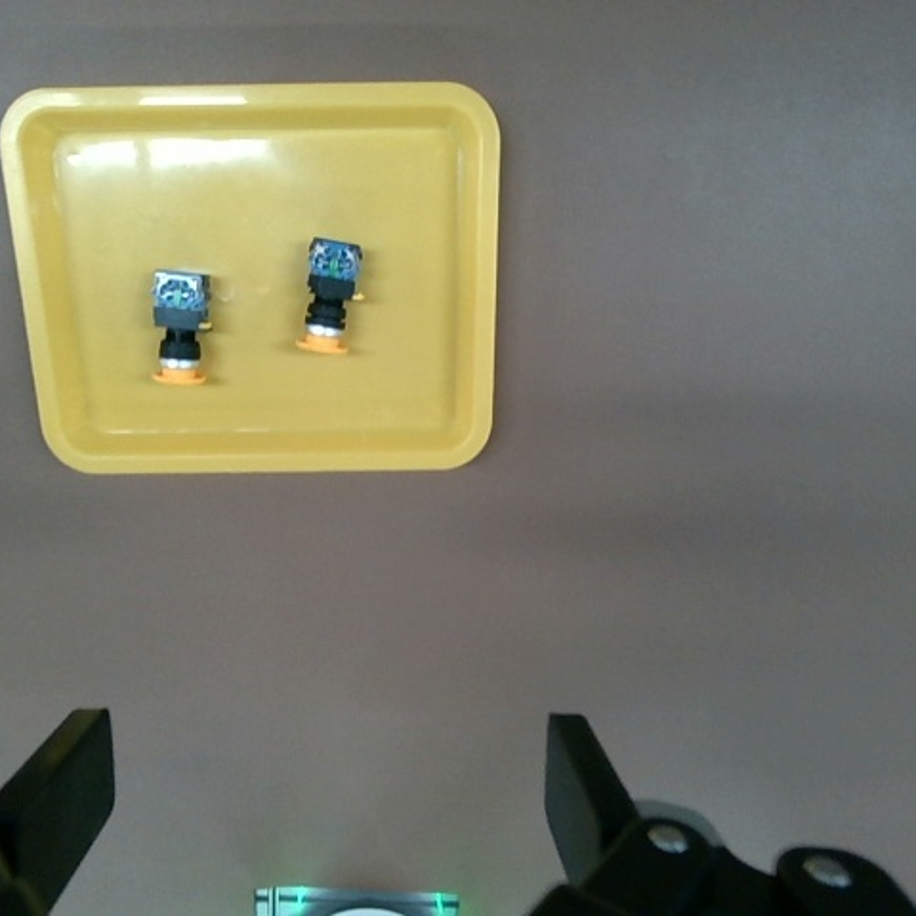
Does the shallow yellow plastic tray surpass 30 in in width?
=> no
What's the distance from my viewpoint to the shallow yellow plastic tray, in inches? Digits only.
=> 20.5
